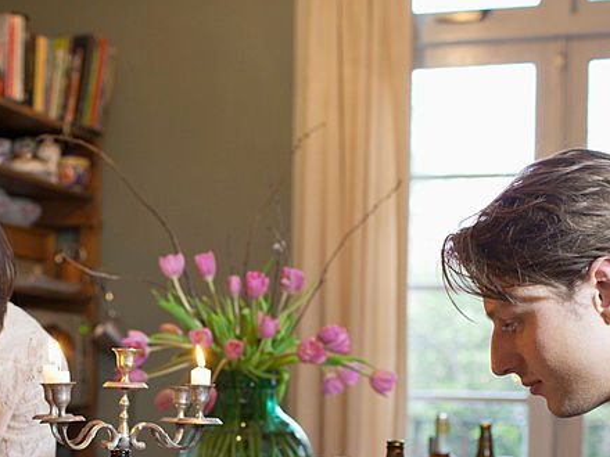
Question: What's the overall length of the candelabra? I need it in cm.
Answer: 25 cm

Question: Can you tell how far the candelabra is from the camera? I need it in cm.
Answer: 247 cm

